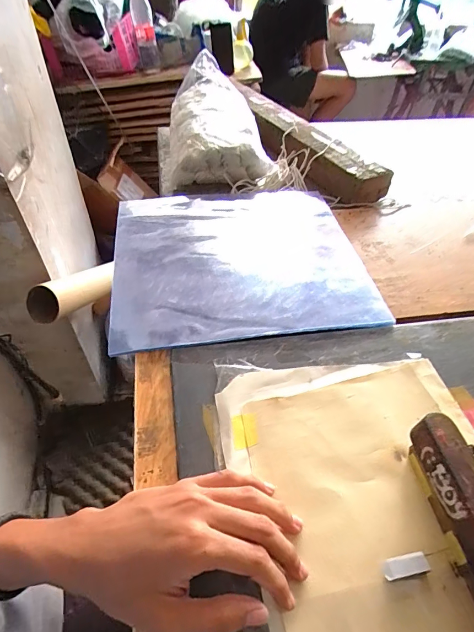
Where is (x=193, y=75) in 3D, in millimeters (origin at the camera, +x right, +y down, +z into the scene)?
(-98, -540, 837)

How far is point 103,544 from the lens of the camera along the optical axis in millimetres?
239

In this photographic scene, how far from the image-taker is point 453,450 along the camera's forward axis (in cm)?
26.6

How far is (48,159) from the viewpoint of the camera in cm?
89.5

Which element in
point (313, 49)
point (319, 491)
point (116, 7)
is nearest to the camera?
point (319, 491)

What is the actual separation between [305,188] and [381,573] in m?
0.539

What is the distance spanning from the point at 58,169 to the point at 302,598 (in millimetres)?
1026

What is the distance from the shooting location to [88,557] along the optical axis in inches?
9.28

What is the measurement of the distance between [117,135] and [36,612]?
1.500 metres

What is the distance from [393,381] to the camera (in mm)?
369

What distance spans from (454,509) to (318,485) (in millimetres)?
94

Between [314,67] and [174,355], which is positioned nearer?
[174,355]

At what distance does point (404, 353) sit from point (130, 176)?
4.239ft

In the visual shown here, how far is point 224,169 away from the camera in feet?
2.021

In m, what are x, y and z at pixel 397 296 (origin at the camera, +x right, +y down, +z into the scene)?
(0.197, -0.023, 0.459)

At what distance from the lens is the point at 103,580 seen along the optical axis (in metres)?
0.228

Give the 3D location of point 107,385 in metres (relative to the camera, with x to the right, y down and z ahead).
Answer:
(-0.422, 0.225, 1.210)

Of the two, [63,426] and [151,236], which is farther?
[63,426]

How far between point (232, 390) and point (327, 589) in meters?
0.164

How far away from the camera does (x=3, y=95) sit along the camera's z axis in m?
0.710

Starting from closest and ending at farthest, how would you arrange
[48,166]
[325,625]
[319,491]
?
[325,625] → [319,491] → [48,166]

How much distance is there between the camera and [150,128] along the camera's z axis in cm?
151.2

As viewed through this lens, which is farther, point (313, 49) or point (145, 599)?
point (313, 49)
